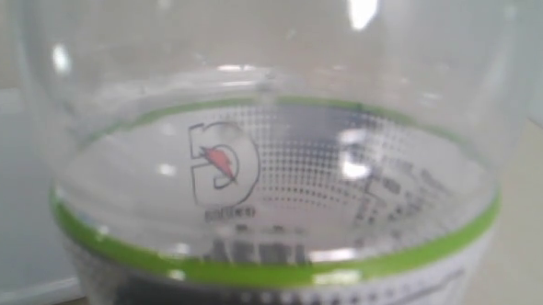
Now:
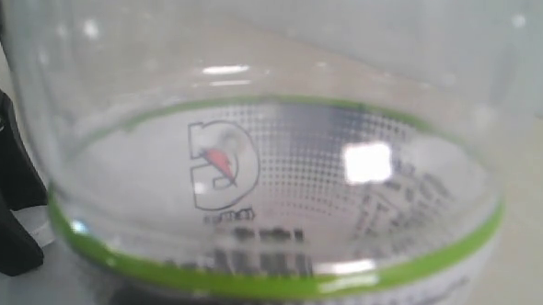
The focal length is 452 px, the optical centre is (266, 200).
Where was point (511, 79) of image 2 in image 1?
out of view
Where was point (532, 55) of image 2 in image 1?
out of view
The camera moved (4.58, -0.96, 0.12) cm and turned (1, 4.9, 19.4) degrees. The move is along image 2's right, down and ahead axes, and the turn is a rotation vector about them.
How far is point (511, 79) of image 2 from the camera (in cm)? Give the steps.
Match in image 1: out of view, so can't triangulate
Estimated depth ~ 38.6 cm
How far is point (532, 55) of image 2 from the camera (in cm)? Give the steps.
Match in image 1: out of view, so can't triangulate
Estimated depth ~ 37.0 cm
